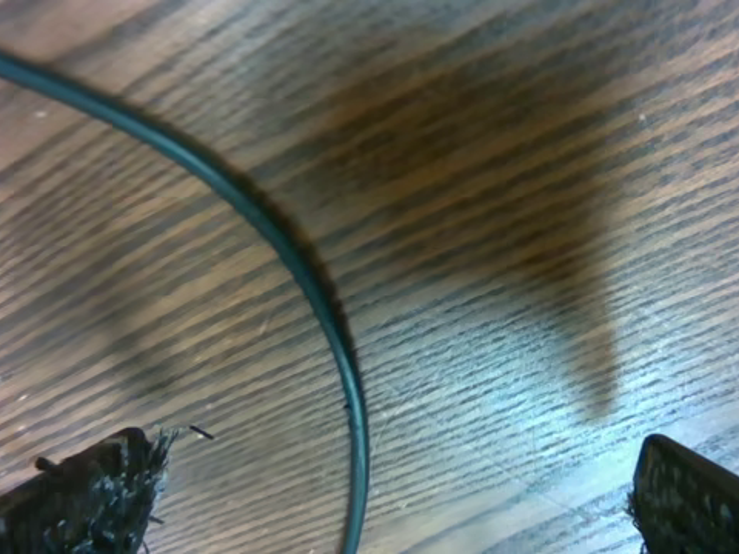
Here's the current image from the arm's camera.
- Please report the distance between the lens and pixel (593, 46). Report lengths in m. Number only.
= 0.077
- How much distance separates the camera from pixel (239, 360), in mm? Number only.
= 108
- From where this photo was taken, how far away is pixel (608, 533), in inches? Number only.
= 4.7
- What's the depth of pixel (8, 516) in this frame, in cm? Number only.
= 6.5
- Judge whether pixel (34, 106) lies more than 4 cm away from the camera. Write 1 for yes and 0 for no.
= 1
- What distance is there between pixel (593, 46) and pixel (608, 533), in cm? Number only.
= 11.2
